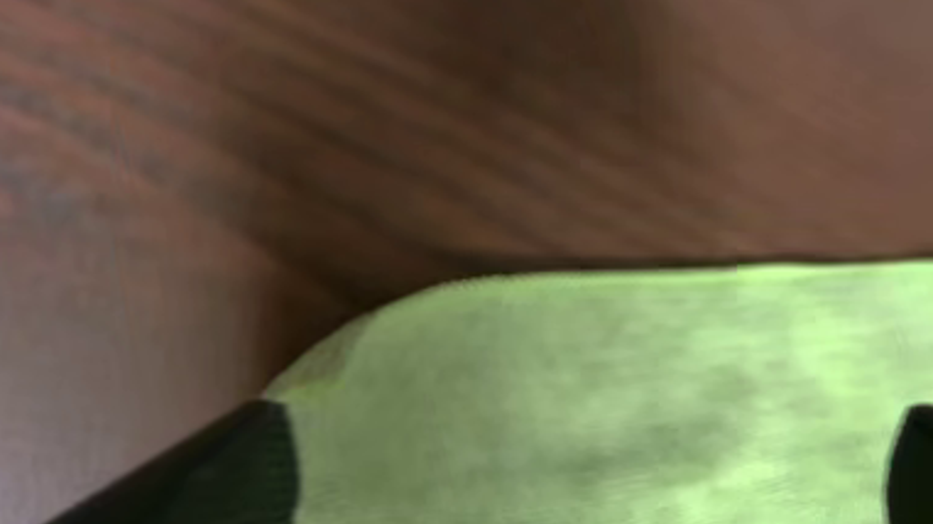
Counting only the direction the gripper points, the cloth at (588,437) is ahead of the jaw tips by 4.0 in.
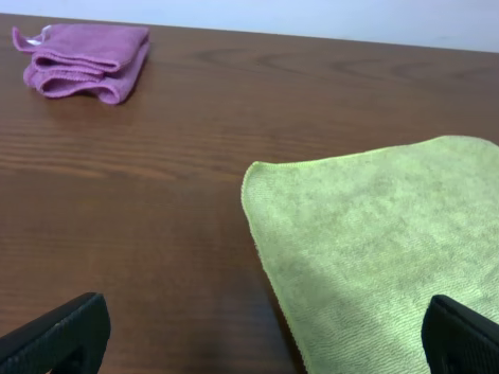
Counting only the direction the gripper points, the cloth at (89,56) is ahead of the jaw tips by 12.6 in.
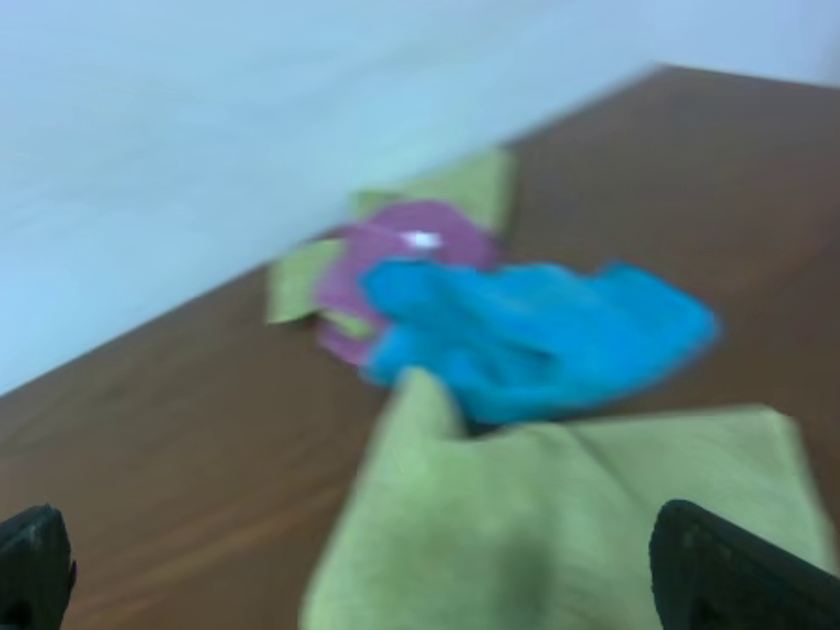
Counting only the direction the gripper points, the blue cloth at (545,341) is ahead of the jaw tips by 9.5 in.
